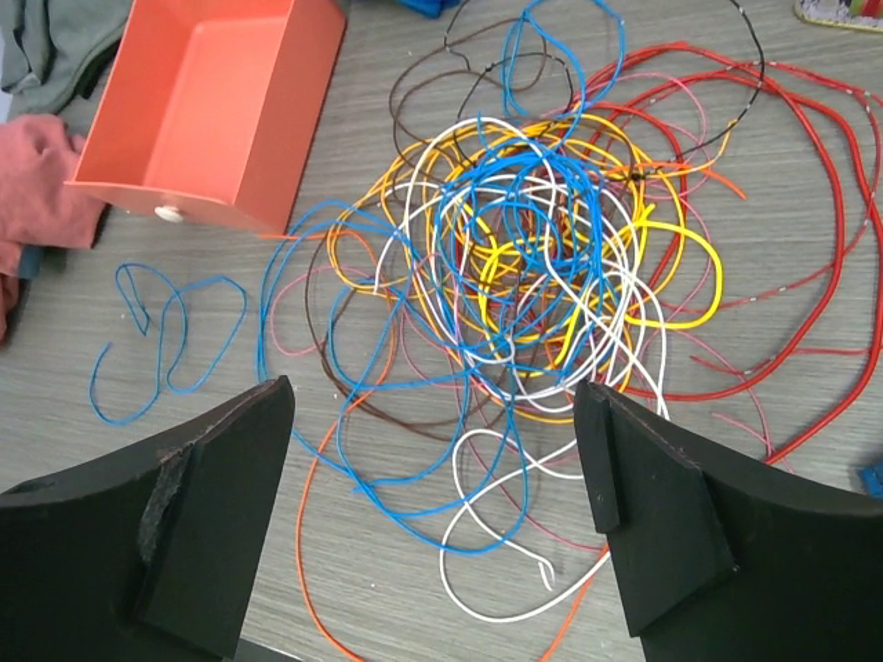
**which way to nudge the arm for the orange tray @ (200, 137), left or right**
left

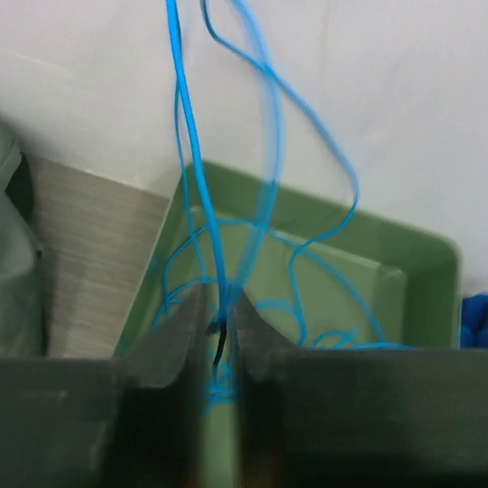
**which way to nudge the arm for the green tray @ (402, 268), left or right**
right

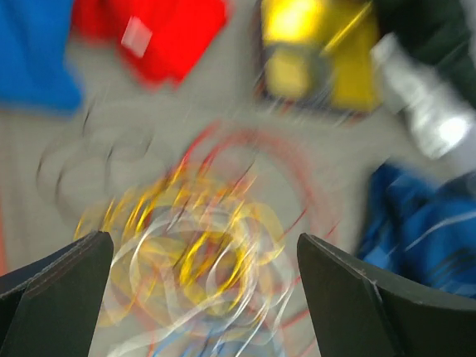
**which way to nudge the arm for the soft blue cloth @ (12, 41), left or right**
left

